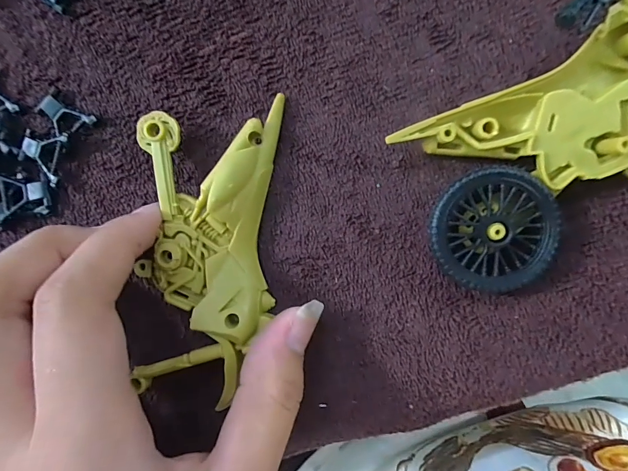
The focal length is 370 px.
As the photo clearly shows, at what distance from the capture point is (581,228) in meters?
0.118

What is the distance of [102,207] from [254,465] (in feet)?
0.330

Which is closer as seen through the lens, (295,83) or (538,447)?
(295,83)

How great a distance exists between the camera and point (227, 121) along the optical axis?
0.427ft

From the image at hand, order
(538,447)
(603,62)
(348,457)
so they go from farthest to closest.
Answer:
1. (348,457)
2. (538,447)
3. (603,62)

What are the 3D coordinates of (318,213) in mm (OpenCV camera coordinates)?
(2, -8, 128)

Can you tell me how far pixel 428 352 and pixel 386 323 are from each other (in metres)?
0.017

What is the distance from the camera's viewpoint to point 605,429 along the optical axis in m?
0.181

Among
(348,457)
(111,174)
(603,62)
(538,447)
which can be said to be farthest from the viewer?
(348,457)

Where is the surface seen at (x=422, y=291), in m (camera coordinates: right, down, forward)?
(0.037, 0.019, 0.124)

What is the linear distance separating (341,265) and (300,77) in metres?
0.066

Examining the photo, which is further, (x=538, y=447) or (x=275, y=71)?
(x=538, y=447)

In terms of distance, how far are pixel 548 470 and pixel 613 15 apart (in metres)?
0.184

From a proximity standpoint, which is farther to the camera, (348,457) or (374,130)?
(348,457)

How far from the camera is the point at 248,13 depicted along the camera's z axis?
0.417 ft

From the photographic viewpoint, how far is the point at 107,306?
0.309 feet

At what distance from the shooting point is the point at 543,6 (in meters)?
0.117

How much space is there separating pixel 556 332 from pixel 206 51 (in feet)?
0.497

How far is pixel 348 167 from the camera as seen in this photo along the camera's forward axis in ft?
0.412

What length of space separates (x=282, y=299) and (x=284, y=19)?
97 millimetres

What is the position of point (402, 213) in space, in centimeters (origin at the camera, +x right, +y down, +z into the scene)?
(3.0, -0.8, 12.5)

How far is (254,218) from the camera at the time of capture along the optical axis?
125 mm

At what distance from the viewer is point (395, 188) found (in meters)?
0.125
